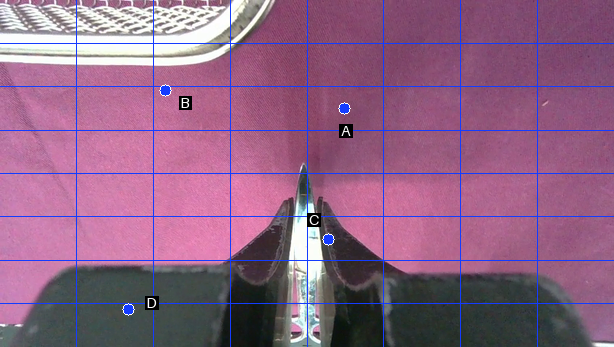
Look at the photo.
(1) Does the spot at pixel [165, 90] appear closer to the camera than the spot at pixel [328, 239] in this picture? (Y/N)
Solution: N
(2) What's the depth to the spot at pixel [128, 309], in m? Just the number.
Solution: 0.031
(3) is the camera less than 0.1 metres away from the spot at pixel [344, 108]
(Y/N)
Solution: N
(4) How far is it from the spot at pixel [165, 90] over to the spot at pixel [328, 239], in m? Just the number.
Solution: 0.103
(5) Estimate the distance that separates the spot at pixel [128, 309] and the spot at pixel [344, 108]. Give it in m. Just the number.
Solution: 0.123
